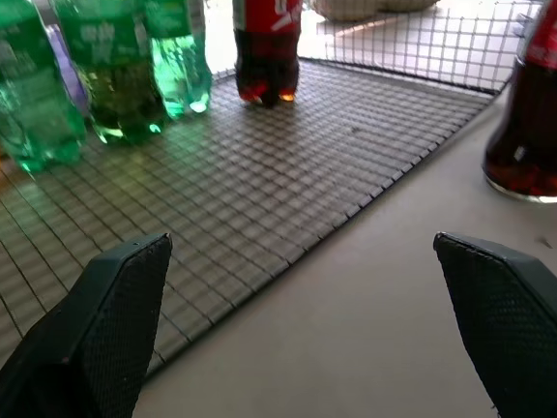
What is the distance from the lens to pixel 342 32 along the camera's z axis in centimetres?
59.5

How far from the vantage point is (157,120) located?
12.17 inches

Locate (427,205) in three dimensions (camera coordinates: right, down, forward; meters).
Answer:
(0.091, -0.002, 0.234)

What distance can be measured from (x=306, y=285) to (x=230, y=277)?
0.04 metres

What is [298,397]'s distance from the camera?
14.0 cm

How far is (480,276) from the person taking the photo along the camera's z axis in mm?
81

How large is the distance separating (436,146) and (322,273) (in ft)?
0.52

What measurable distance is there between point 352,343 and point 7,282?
172 mm

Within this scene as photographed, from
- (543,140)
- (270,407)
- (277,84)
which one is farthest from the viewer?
(277,84)

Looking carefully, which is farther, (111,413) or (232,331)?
(232,331)

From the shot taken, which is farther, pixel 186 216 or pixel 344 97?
pixel 344 97

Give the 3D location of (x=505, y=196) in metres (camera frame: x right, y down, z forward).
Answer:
(0.141, -0.007, 0.240)

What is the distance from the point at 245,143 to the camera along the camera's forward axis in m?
0.31

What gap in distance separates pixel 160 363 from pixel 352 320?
82mm

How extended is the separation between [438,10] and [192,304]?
2.296 ft

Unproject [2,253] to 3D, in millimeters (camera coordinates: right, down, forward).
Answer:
(-153, 25, 208)

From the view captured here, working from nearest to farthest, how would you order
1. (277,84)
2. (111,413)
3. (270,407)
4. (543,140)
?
(111,413)
(270,407)
(543,140)
(277,84)

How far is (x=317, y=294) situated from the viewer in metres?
0.18

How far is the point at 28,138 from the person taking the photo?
10.07 inches

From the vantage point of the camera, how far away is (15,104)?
24.0 cm

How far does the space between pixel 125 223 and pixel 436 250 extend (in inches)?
7.15

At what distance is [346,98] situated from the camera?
1.266 ft
